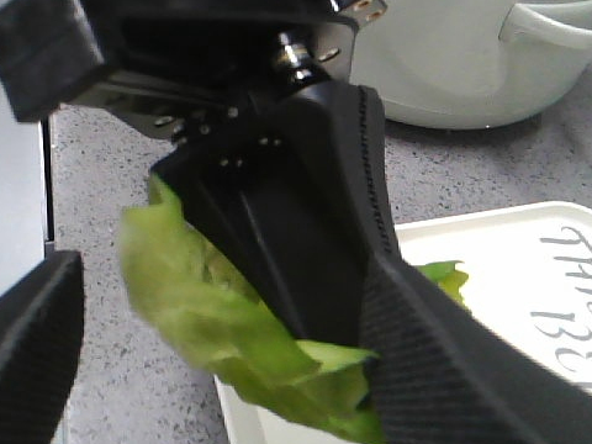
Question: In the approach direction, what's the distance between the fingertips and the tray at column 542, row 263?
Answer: The tray at column 542, row 263: 0.224 m.

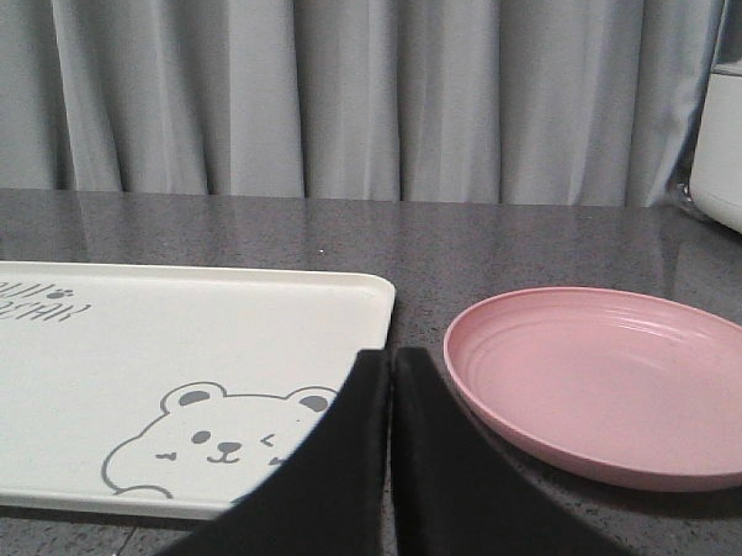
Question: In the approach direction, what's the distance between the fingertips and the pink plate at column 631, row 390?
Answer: The pink plate at column 631, row 390: 0.200 m.

